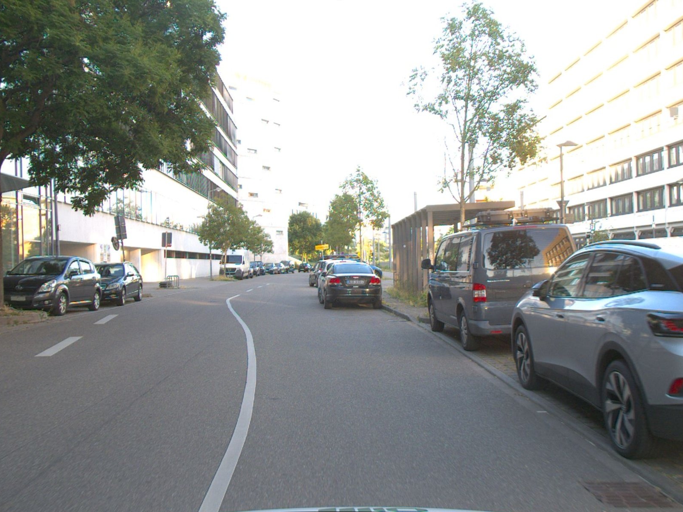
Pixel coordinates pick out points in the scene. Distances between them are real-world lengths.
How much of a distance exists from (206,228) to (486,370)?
162 feet

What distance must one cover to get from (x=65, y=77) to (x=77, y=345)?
5.11 metres

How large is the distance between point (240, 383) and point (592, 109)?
245ft

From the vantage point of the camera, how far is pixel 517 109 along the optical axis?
15.7 meters

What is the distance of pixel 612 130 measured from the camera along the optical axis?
70026mm

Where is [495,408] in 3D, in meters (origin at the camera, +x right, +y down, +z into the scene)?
(1.58, 1.50, 7.09)

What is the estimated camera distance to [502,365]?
9723 millimetres

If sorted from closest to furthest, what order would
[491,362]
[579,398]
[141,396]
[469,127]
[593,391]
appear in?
[593,391], [579,398], [141,396], [491,362], [469,127]

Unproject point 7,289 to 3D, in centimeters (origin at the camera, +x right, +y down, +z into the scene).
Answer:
(-866, 84, 1784)

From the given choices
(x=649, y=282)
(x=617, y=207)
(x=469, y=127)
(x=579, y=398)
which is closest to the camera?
(x=649, y=282)

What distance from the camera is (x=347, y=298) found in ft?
68.2

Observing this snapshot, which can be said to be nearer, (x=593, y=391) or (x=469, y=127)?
(x=593, y=391)

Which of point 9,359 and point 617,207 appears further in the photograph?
point 617,207

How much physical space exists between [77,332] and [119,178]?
6.08 metres

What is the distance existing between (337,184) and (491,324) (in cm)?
3461

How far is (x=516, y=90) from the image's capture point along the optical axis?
16.0 metres

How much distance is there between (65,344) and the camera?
41.3ft

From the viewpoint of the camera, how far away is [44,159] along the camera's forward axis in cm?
2084

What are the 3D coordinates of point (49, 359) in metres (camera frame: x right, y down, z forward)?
(-4.47, 1.52, 10.53)

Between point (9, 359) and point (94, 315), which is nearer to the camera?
point (9, 359)

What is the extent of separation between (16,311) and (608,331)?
1522 cm

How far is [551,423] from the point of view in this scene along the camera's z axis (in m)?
6.47

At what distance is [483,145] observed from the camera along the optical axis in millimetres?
15985
